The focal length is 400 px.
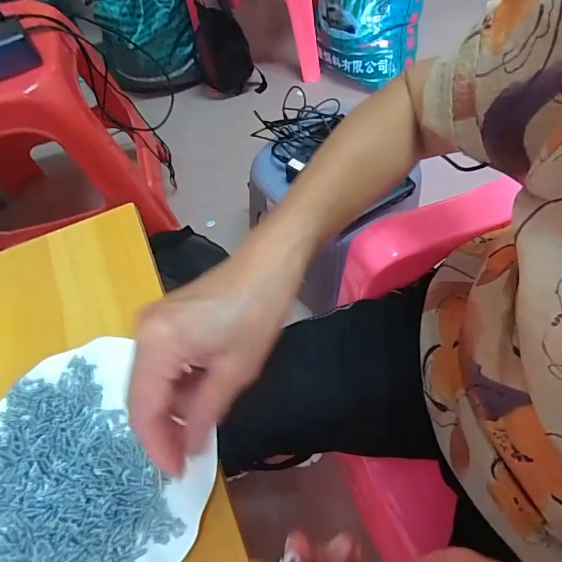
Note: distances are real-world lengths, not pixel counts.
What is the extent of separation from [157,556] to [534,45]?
15.66 inches

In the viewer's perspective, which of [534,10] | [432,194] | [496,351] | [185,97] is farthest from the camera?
[185,97]

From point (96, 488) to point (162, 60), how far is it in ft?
3.40

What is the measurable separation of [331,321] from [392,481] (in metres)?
0.25

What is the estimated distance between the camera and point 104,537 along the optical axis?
12.05 inches

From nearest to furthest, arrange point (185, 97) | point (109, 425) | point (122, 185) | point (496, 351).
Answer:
point (496, 351) < point (109, 425) < point (122, 185) < point (185, 97)

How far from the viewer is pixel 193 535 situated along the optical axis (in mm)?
300

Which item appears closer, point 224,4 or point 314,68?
point 224,4

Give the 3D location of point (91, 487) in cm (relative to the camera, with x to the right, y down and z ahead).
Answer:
(-14.2, 15.4, 32.1)

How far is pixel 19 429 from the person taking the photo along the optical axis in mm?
334

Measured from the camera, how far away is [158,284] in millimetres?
412

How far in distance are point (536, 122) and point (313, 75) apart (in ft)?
3.60

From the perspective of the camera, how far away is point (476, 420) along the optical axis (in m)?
0.33

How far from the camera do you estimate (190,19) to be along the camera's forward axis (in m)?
0.97

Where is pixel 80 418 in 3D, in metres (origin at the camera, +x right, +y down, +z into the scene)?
(-0.163, 0.111, 0.346)

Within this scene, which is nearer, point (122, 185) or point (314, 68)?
point (122, 185)

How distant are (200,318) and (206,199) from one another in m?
1.03

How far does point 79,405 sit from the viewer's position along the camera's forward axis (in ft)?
1.15

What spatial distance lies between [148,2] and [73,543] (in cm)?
107.4

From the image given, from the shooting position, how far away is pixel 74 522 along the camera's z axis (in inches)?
12.24

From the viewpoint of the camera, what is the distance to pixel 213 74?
3.623ft

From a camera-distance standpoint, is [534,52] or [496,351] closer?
[534,52]

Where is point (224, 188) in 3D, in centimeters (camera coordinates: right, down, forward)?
(-16.9, -28.2, 121.0)
